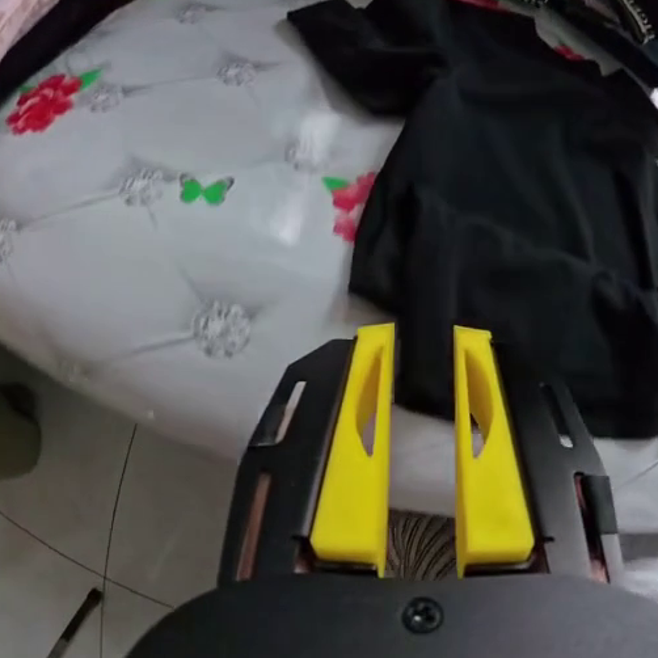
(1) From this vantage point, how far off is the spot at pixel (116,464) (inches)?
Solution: 32.8 in
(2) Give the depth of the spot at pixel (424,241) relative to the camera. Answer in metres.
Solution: 0.210 m
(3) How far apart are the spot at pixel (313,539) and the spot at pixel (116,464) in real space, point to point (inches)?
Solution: 38.9 in
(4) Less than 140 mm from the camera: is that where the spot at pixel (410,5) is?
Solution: no
